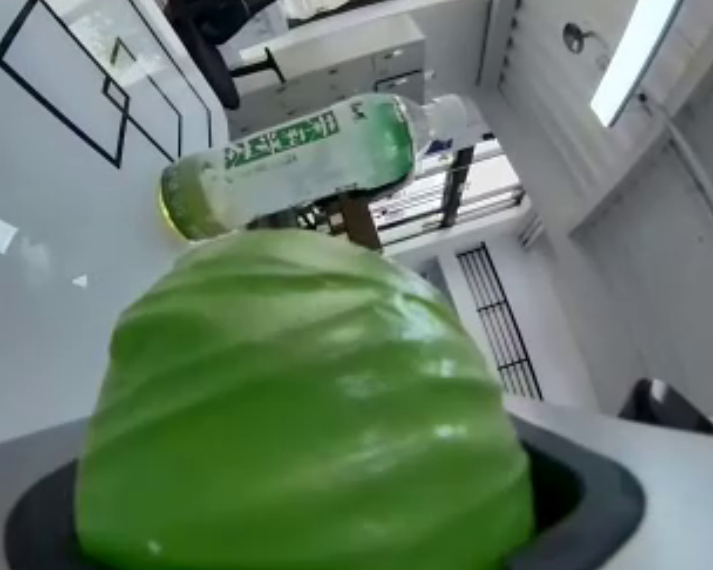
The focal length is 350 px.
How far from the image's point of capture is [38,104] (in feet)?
0.384

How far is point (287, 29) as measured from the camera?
1993 millimetres

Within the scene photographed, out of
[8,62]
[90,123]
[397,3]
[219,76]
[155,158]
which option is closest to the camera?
[8,62]

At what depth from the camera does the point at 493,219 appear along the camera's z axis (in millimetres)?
5785

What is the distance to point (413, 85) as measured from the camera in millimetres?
2757

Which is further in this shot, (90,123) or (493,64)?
(493,64)

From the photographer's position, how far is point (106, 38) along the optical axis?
17.4 centimetres

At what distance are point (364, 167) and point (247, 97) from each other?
275.9cm

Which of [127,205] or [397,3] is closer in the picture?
[127,205]

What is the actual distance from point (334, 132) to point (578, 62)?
3.021 metres

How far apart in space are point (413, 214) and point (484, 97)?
2.489 metres

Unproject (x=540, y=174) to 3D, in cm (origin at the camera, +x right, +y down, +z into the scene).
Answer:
(180.5, -101.5, 312.9)

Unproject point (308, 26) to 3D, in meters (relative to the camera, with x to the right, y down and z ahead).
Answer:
(-0.382, -2.208, 2.503)

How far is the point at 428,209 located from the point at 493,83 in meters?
2.521

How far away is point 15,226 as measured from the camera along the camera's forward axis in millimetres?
105

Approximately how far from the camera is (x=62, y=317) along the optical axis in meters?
0.125

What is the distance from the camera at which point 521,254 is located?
612.9 centimetres
